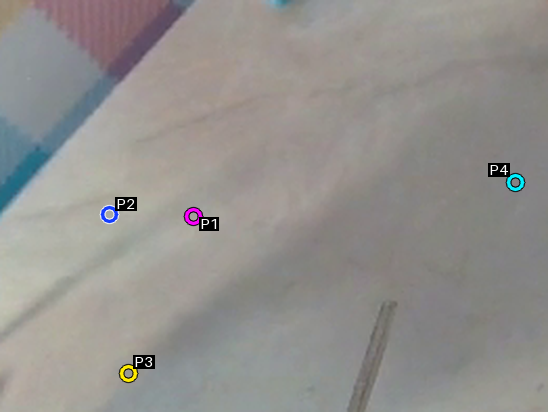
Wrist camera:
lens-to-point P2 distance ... 53.5 cm
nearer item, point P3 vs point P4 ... point P4
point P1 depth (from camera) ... 47.3 cm
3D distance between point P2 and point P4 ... 28.6 cm
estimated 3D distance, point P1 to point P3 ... 9.7 cm
